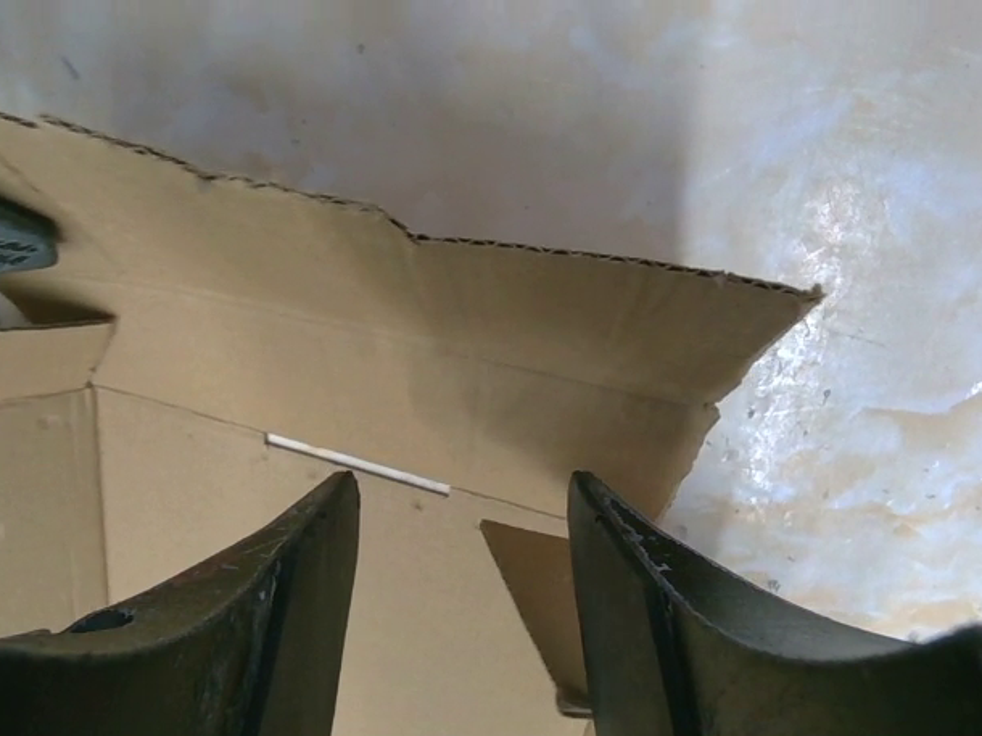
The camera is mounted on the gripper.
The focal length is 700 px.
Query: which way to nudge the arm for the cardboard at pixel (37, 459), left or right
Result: Left.
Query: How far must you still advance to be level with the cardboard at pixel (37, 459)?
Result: 34 millimetres.
